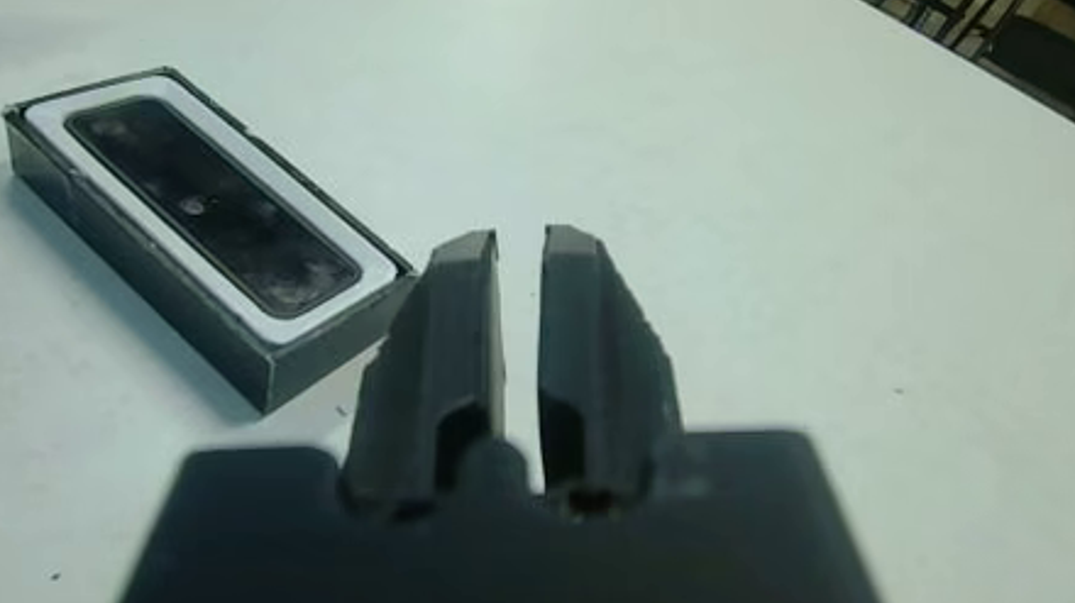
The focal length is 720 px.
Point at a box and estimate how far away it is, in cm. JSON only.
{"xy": [260, 269], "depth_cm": 17.6}
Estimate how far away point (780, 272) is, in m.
0.277
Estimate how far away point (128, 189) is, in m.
0.180
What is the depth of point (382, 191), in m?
0.241
